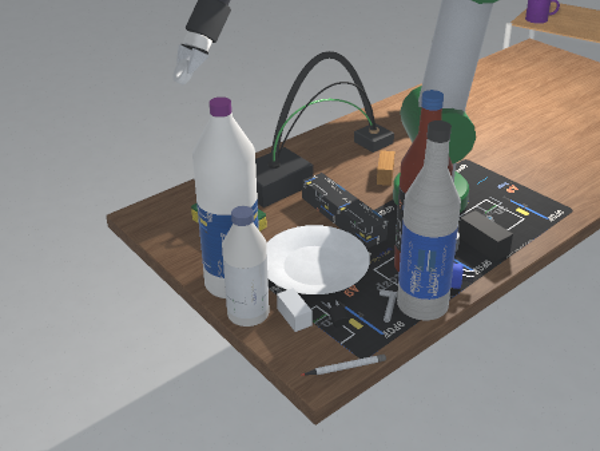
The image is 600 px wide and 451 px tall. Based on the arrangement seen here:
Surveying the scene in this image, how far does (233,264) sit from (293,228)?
9.55 inches

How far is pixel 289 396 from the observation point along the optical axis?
1.05m

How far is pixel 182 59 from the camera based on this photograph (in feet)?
5.08

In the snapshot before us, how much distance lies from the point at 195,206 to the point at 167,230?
6.3cm

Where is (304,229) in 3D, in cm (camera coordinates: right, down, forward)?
(0.6, 0.6, 128.9)

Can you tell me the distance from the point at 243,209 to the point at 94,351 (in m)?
1.39

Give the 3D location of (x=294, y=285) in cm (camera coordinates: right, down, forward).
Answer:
(-0.8, 9.1, 118.1)

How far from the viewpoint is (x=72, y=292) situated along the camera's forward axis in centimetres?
248.9

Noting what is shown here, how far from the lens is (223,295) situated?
3.848ft

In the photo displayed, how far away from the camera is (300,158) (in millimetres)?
1414

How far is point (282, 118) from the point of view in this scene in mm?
1359

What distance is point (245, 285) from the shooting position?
1.08 m

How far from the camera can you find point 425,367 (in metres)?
2.22

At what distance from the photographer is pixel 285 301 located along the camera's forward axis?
3.695 feet

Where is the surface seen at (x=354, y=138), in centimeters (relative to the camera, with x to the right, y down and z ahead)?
(11.1, -17.6, 154.7)
